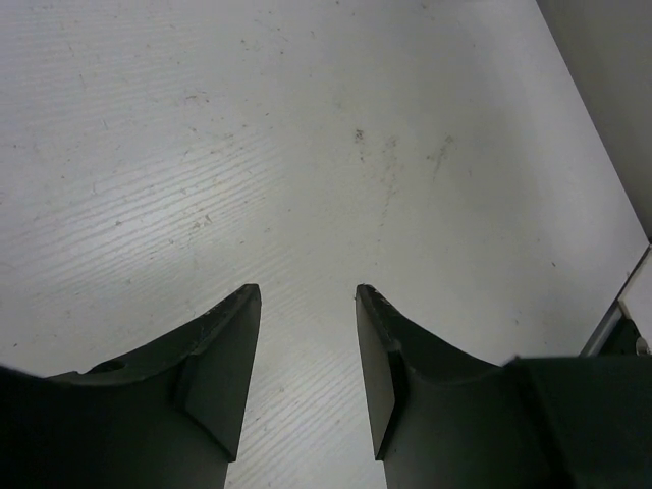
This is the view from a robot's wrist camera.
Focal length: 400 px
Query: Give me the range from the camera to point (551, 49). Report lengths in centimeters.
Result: 48.0 centimeters.
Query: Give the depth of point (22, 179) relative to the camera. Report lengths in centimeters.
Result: 17.4 centimeters.
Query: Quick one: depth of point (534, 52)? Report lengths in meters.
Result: 0.454 meters.
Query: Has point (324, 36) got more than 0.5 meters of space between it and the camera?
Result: Nope.
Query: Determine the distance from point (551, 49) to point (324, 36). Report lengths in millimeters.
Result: 352 millimeters.
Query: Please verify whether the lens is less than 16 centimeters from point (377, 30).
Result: Nope.
